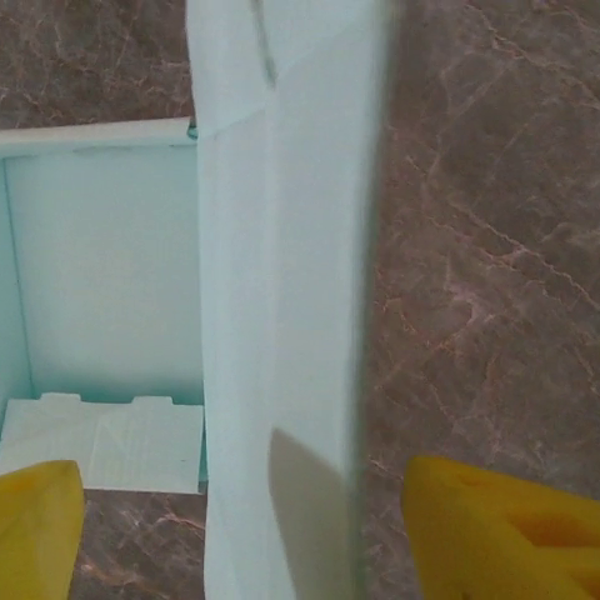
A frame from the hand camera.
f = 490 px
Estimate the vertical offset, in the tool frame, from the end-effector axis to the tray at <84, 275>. Move 2.3 centimeters down.
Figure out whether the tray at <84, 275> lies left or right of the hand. Left.
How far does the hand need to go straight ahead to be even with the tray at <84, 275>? 15.0 centimeters from the fingertips.
